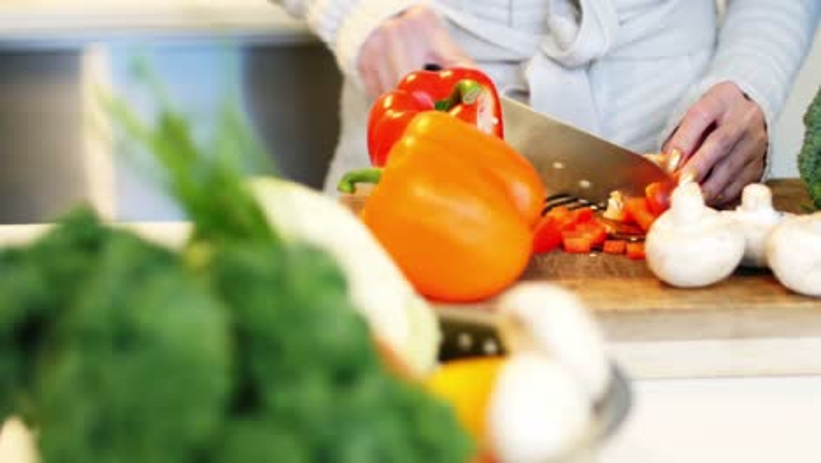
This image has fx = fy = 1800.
The width across the orange bell pepper at (453,207) works out to 0.09 meters.
The estimate for the length of the white mushroom at (556,332) is 0.06 meters.
The white mushroom at (556,332) appears at a camera distance of 0.74 meters.
The kitchen knife has a width of 0.04 meters.
